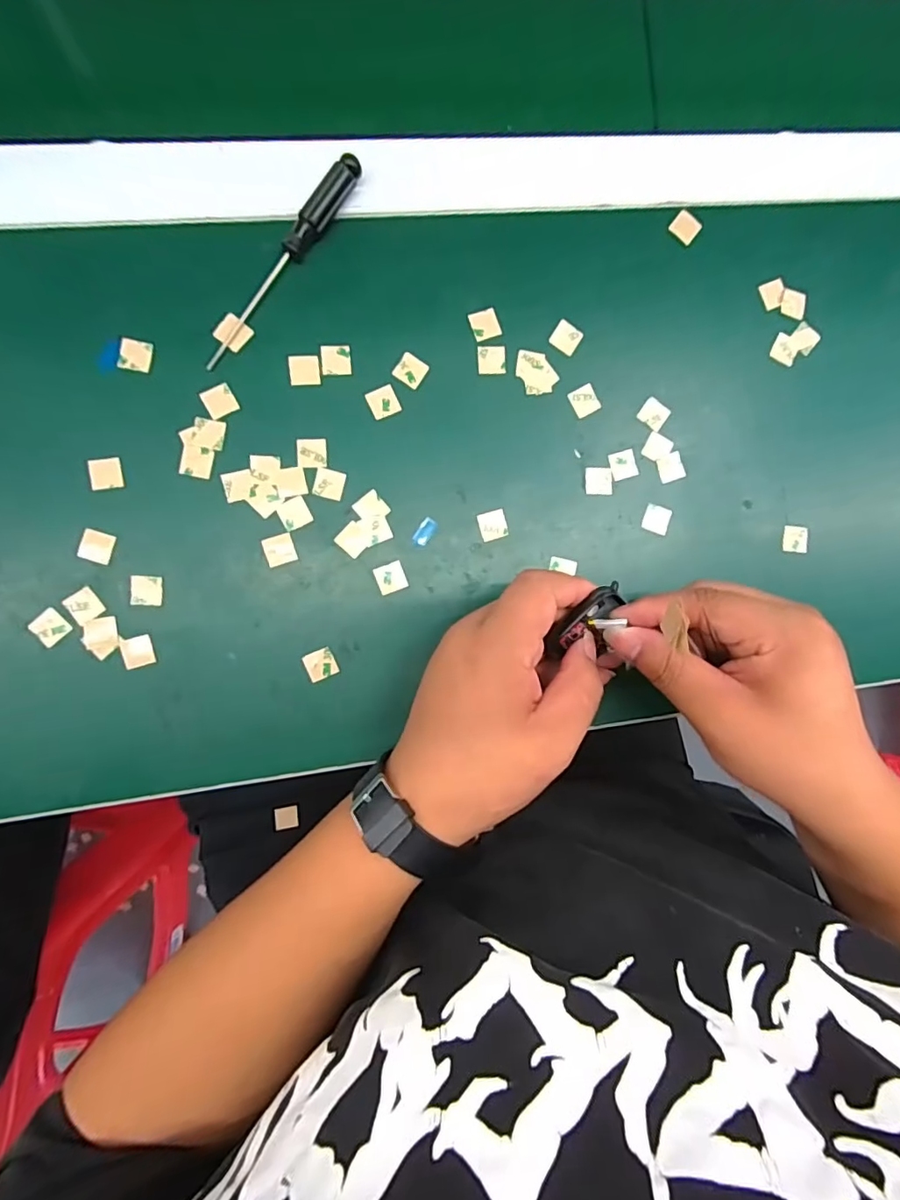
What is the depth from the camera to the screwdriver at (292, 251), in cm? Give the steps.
Edge pixels: (357, 158), (207, 371)
Physical span across the line of sight ≈ 13.6 cm
Span in pixels = √((357 - 207)² + (371 - 158)²) = 261 px
Focal length ≈ 540 px
Depth = focal length · physical span / span in pixels = 540 · 13.6 / 261 = 28.1 cm
